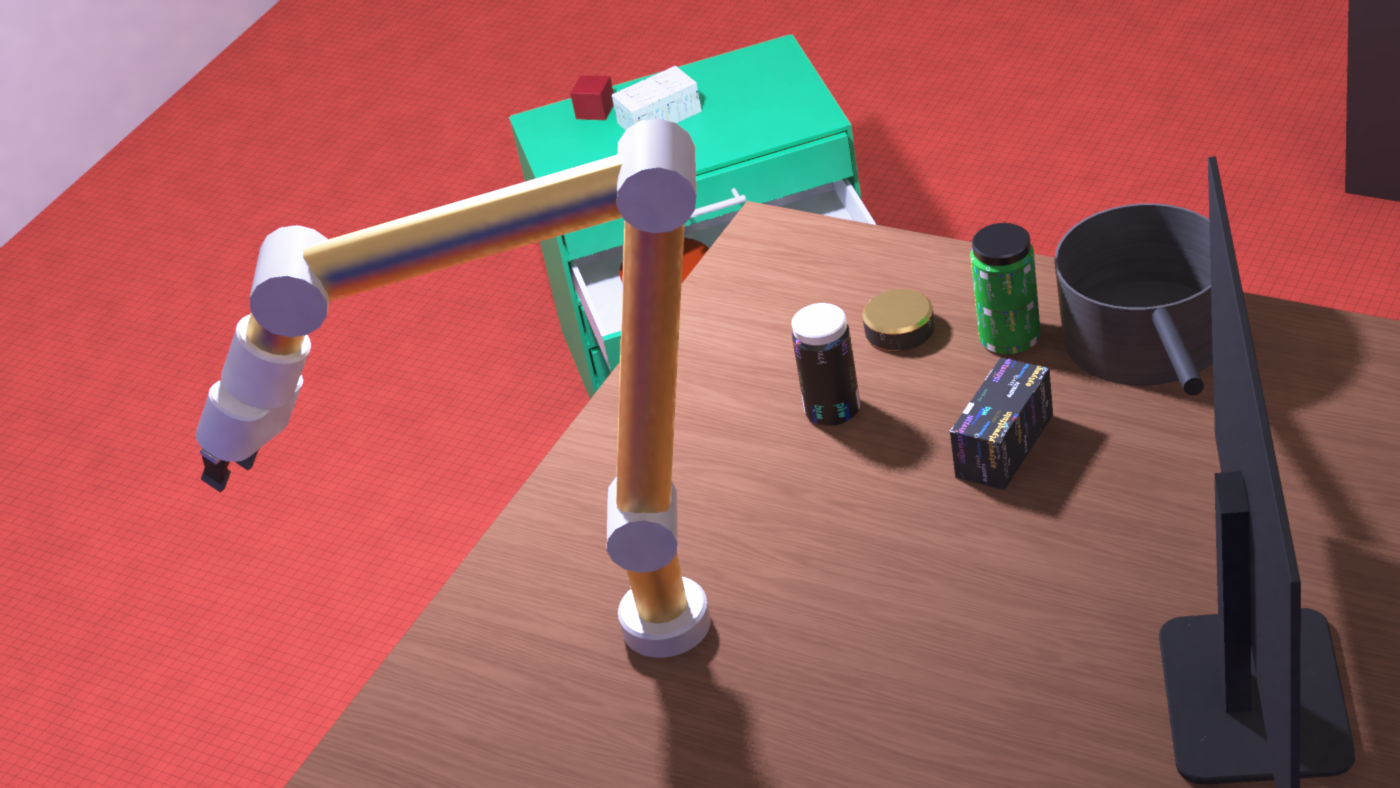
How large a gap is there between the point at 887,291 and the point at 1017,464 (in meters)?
0.33

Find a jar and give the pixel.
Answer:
(1005,288)

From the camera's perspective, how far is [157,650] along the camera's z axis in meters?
3.97

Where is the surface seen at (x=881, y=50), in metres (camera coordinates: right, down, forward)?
(0.375, -0.711, 5.013)

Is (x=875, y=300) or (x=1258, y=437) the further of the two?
(x=875, y=300)

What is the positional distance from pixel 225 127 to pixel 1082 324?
285.3cm

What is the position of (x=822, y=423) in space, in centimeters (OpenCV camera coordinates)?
(14.2, 3.4, 281.4)

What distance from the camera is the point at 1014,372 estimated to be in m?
2.73

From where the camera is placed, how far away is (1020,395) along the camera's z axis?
2702 mm

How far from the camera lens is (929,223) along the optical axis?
4.53m

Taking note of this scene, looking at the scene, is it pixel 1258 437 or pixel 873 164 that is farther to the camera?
pixel 873 164

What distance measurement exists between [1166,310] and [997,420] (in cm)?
23.0

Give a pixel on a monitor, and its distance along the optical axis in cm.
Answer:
(1250, 591), 229.1 cm

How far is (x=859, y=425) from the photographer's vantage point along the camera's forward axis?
281.4 cm

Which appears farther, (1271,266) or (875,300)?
(1271,266)

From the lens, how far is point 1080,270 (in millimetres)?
2889

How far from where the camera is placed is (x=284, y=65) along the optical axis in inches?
210.35

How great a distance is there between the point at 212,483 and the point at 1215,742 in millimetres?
1025

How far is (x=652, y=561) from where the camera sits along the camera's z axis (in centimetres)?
249.3
